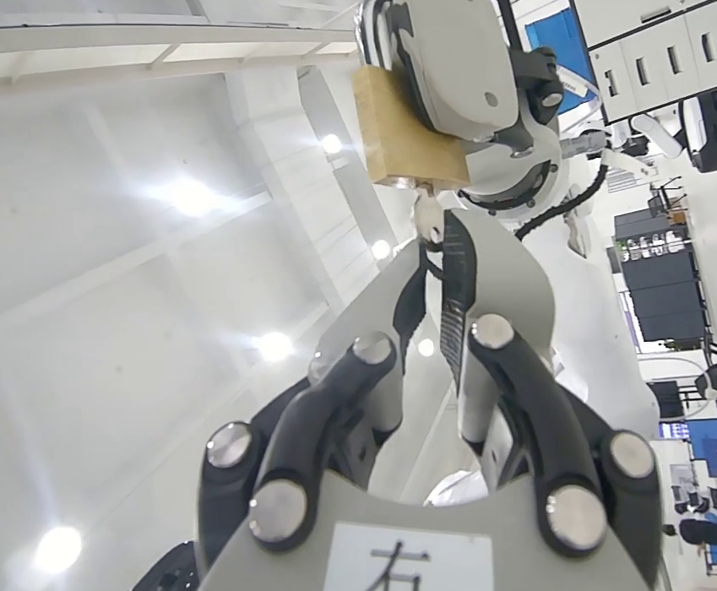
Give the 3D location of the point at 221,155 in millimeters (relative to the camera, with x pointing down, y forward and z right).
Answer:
(-1355, 3963, -1304)

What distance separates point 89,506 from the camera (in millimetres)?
2935

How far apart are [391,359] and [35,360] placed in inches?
137.08

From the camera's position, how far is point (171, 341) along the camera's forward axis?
3.495 metres

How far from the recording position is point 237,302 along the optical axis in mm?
3911

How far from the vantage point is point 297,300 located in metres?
4.412

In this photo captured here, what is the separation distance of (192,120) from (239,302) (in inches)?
69.36

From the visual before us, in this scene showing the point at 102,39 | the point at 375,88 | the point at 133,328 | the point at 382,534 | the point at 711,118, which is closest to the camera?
the point at 382,534

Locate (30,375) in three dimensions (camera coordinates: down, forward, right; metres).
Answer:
(0.510, 2.828, -2.086)

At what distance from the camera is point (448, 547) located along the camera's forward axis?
0.212 ft

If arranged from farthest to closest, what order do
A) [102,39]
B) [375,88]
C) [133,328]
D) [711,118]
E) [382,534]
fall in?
[133,328]
[102,39]
[711,118]
[375,88]
[382,534]

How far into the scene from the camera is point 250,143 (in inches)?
160.20

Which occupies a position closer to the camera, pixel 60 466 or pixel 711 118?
pixel 711 118

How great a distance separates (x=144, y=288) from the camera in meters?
3.398

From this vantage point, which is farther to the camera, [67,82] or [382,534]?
[67,82]

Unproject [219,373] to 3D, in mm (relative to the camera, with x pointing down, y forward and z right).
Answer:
(669, 3782, -1165)

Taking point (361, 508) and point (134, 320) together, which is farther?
point (134, 320)

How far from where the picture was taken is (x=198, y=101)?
3.833m

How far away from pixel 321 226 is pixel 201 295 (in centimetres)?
148.1

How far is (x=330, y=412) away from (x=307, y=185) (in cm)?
452.9

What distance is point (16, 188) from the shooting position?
2.838m

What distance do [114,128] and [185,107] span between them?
0.698 metres

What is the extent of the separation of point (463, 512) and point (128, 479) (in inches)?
145.71
